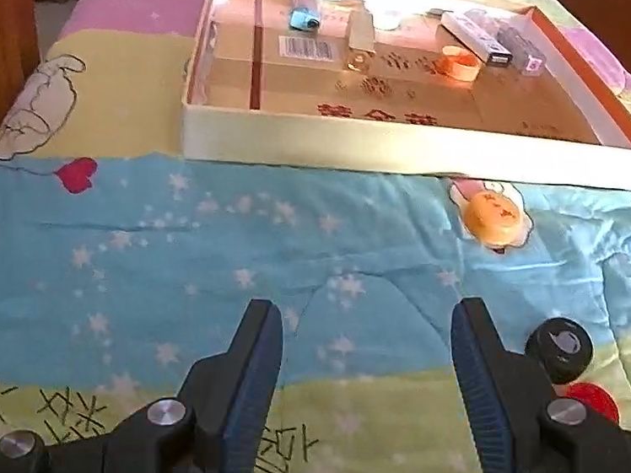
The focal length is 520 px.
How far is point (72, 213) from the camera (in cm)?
20.5
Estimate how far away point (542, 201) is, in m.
0.30
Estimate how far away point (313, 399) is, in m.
0.18
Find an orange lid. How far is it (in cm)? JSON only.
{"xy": [490, 215], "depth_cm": 26.0}
